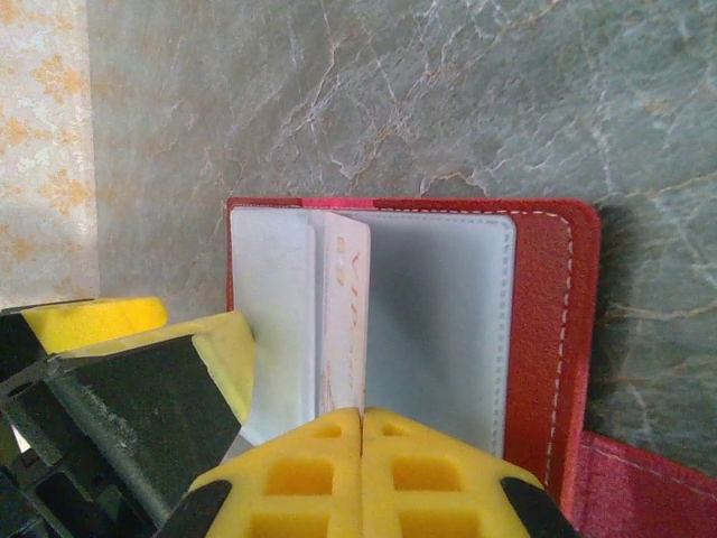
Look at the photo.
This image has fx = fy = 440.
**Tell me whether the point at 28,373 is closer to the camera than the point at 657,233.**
No.

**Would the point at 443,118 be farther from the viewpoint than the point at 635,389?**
Yes.

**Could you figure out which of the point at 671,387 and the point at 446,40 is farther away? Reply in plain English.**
The point at 446,40 is the more distant one.

